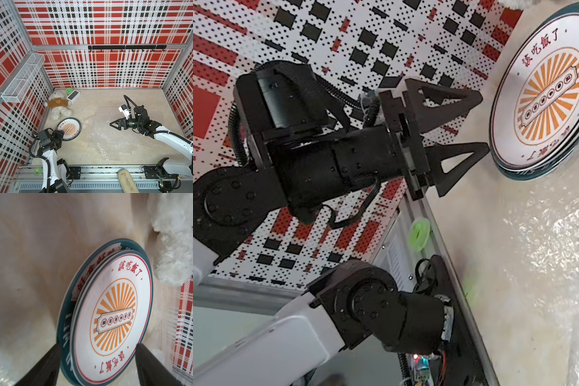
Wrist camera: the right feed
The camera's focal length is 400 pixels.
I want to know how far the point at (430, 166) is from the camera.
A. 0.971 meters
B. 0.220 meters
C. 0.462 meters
C
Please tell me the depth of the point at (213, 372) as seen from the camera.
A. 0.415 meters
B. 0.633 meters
A
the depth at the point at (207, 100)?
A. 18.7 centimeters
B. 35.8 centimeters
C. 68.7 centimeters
C
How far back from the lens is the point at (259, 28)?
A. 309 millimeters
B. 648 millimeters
B
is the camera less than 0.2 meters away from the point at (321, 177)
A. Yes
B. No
B
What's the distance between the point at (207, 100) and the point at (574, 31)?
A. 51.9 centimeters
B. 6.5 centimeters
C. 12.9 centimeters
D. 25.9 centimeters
A
